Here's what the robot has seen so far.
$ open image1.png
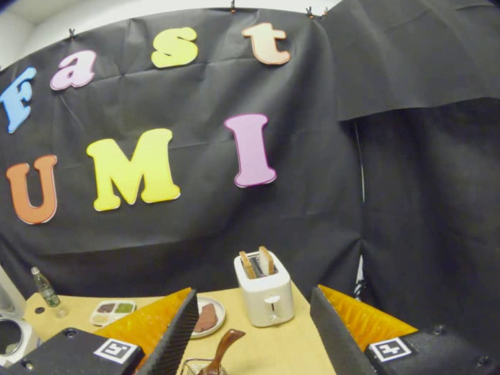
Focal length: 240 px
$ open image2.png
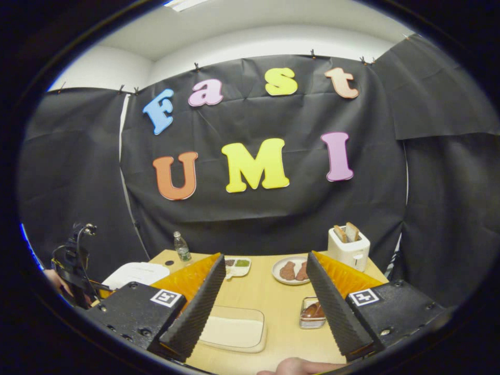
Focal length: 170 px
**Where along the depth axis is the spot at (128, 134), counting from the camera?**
85.0 cm

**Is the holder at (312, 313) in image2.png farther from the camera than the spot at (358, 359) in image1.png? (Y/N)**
Y

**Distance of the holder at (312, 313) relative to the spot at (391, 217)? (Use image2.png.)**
84.1 cm

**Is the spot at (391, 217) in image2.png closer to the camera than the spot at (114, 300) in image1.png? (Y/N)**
N

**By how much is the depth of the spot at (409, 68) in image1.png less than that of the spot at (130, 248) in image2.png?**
35.0 cm

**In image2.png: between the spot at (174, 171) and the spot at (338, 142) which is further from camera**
The spot at (174, 171)

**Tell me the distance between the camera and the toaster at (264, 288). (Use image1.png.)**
48.4 cm

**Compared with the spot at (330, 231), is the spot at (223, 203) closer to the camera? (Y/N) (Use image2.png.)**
N

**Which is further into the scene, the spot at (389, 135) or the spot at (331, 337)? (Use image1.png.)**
The spot at (389, 135)

